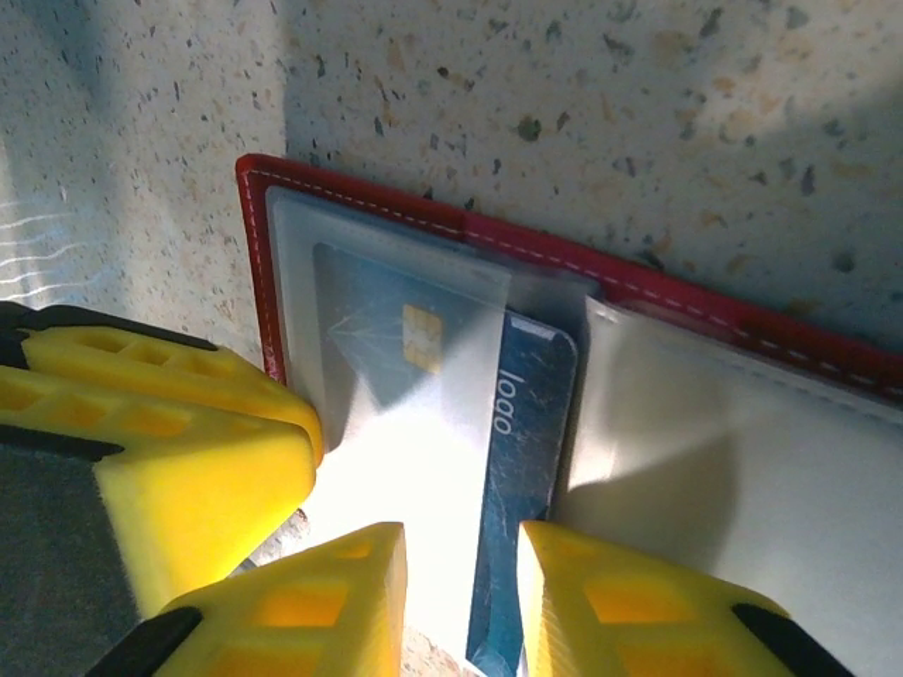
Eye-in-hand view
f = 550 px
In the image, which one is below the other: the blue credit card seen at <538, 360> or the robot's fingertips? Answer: the robot's fingertips
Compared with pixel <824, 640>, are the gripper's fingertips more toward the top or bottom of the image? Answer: top
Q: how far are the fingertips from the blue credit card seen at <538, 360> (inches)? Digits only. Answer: 1.5
